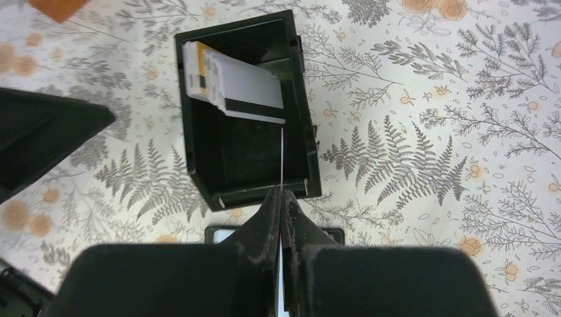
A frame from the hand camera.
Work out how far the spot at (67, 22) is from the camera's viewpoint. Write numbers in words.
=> thirty-nine centimetres
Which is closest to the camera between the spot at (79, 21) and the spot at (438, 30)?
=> the spot at (438, 30)
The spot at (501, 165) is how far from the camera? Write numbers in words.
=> thirty-one centimetres
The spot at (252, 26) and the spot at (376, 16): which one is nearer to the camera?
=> the spot at (252, 26)
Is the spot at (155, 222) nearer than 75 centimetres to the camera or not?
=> yes
